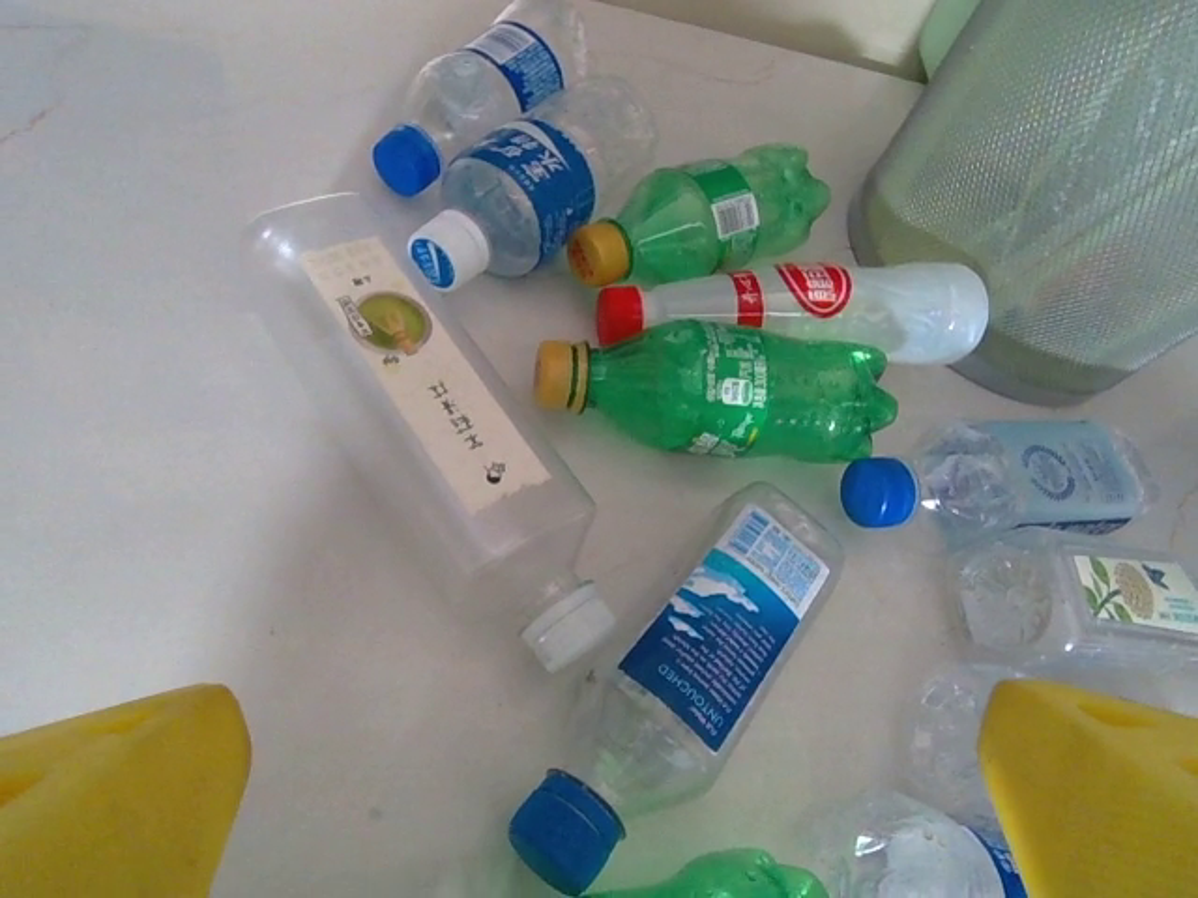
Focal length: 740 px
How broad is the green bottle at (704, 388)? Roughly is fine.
55 mm
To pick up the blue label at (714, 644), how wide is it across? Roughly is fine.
40 mm
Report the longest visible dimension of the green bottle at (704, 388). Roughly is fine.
162 mm
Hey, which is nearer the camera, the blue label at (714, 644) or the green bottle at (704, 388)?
the blue label
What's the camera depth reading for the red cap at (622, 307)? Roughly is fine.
348 mm
